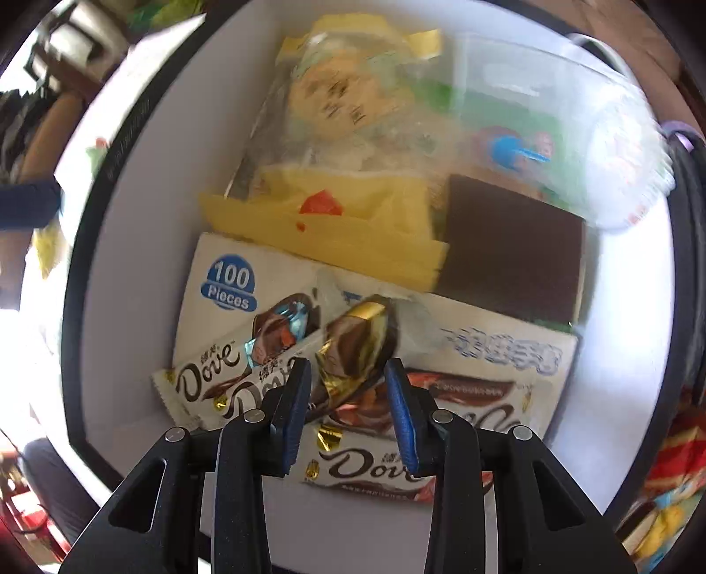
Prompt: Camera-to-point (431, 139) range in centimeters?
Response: 14.6 centimeters

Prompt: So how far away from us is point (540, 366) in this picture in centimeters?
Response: 12.8 centimeters

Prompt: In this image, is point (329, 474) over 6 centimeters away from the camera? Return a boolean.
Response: True

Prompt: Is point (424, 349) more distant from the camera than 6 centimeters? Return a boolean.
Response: True

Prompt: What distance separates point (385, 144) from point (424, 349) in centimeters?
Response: 12.2 centimeters

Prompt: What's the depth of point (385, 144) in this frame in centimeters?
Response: 14.7 centimeters

